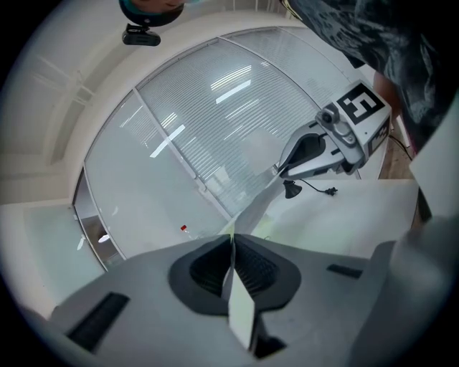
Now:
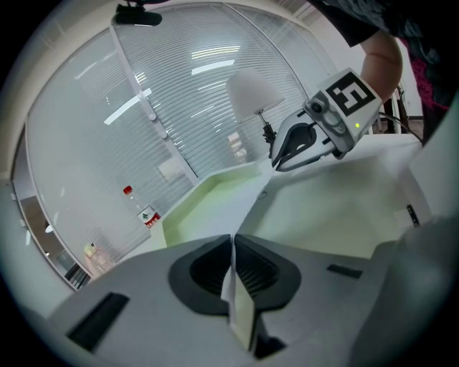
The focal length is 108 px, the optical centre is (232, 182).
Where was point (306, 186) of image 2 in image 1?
[292, 239]
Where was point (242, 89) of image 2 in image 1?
[251, 150]
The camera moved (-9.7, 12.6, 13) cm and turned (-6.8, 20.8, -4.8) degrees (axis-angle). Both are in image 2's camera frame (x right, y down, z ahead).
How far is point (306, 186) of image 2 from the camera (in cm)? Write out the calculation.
In image 1: (292, 239)
Lens distortion: too large to triangulate
Depth ≈ 18.8 cm
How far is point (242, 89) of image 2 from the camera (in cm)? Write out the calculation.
In image 1: (251, 150)
Lens distortion: too large to triangulate
Depth ≈ 29.8 cm
